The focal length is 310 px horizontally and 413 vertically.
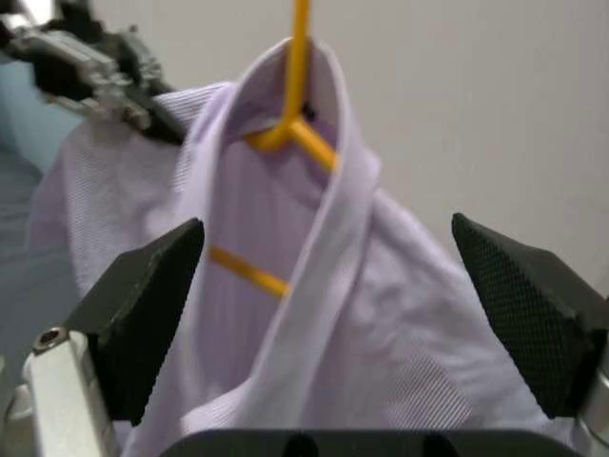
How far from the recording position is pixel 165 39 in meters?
0.84

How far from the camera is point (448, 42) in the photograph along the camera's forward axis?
22.87 inches

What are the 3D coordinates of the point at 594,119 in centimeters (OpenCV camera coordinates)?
(49.7, -14.0, 52.5)

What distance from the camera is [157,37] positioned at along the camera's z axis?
0.85 metres

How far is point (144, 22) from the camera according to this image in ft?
2.78

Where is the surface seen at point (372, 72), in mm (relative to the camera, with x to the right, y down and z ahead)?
(149, -247, 652)

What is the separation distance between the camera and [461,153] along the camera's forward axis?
0.63 meters

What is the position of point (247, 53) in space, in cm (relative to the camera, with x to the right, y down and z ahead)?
(-13.0, -32.0, 75.3)

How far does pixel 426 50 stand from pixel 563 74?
0.740 ft

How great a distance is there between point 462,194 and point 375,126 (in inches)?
8.36

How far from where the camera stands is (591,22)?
1.622 feet

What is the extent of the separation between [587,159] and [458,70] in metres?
0.25

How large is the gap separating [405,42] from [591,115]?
1.073 feet

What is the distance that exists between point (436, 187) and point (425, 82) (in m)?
0.16

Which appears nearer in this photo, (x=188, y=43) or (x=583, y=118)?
(x=583, y=118)

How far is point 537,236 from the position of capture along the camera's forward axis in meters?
0.61

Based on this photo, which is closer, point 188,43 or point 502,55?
point 502,55

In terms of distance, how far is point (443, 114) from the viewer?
24.34 inches

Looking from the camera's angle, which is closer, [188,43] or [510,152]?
[510,152]

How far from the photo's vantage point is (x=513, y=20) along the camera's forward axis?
532 millimetres

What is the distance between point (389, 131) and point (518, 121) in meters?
0.23
